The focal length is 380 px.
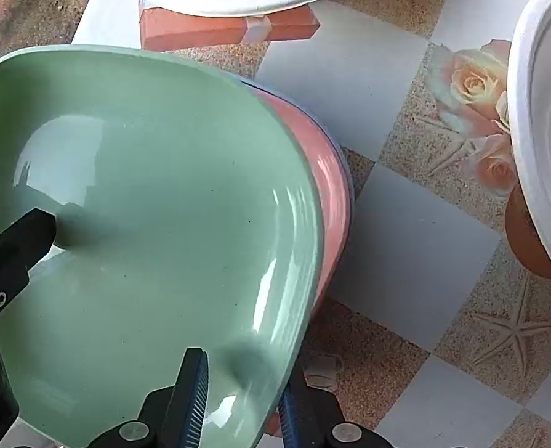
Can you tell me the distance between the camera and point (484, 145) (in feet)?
0.428

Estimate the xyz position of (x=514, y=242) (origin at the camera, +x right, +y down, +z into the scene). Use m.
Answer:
(0.097, 0.005, 0.132)

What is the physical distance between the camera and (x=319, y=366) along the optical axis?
0.531ft

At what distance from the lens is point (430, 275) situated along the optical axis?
14.3 centimetres

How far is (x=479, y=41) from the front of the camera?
125mm

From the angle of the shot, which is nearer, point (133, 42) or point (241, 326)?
point (241, 326)

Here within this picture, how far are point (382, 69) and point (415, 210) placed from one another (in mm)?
57

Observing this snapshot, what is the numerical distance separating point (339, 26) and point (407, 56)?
30 mm

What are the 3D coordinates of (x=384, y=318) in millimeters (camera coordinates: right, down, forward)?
(46, 39, 150)

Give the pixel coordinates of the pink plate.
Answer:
(329, 192)

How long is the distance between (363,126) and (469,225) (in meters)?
0.057

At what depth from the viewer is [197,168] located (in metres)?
0.113

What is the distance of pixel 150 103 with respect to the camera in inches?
4.16

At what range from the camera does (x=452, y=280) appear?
0.462ft

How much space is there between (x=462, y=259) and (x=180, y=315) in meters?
0.110

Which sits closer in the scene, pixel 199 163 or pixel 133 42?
pixel 199 163

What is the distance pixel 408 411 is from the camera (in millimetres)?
151
